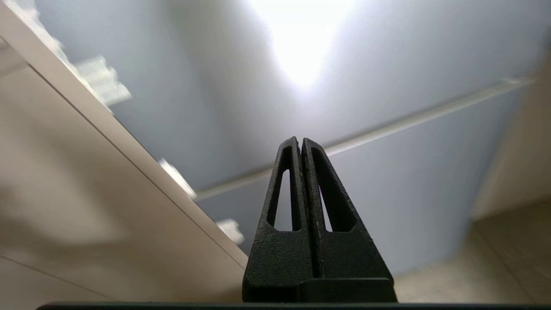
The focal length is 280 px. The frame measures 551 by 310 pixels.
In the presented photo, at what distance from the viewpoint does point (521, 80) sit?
466 mm

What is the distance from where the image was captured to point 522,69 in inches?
17.60

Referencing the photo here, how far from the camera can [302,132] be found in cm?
45.8

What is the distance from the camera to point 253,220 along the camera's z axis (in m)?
0.60

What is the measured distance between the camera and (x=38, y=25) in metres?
0.28

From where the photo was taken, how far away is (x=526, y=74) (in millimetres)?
457

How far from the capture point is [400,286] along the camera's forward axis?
0.99m

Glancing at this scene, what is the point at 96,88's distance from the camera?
344mm
